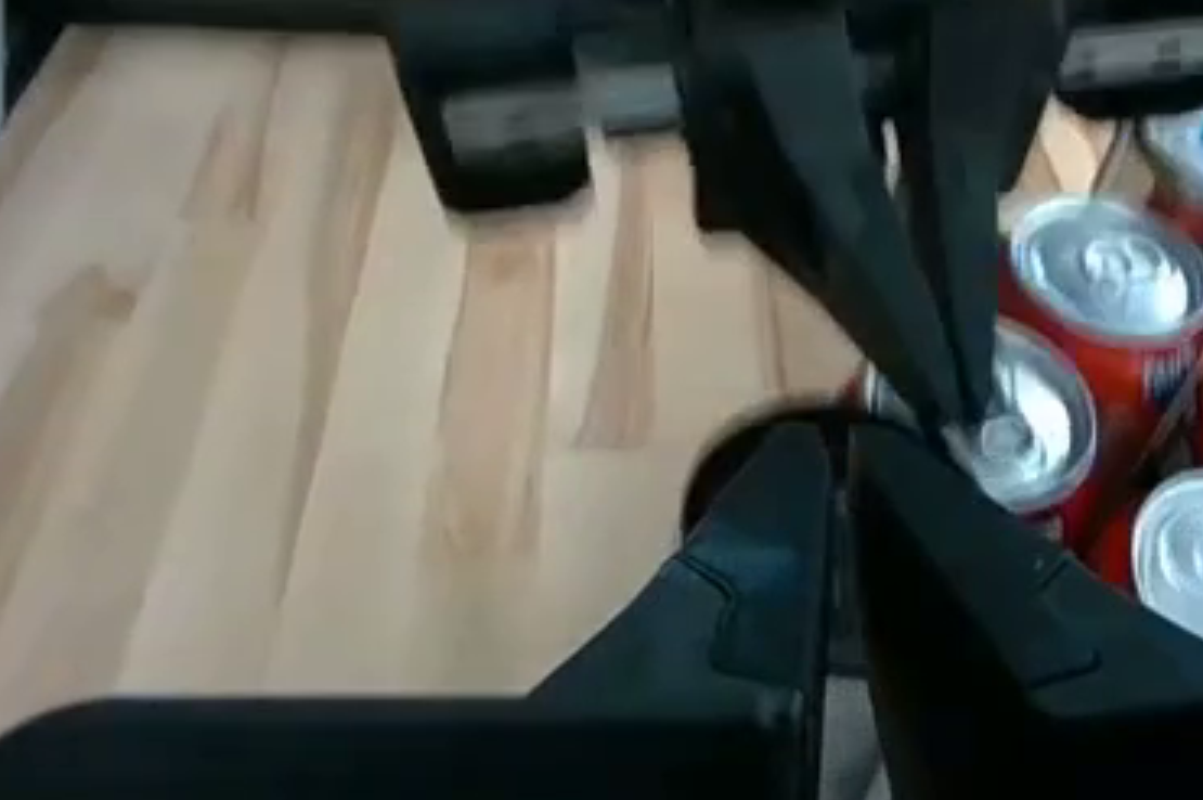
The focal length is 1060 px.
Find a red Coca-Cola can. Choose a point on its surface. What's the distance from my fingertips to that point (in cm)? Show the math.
Where the fingertips would meet: pixel (857, 485), depth ≈ 10.9 cm
Red Coca-Cola can: pixel (1107, 278), depth ≈ 27.7 cm
Forward = object depth - fingertip depth = 27.7 - 10.9 = 16.8 cm
Right of the fingertips ≈ 8.2 cm
Down from the fingertips ≈ -2.6 cm
Total distance = sqrt(forward^2 + right^2 + down^2) = sqrt(16.8^2 + 8.2^2 + (-2.6)^2) = 18.9 cm
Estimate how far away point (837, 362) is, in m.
0.466
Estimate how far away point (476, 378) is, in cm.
44.1
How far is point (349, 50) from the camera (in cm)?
58.7
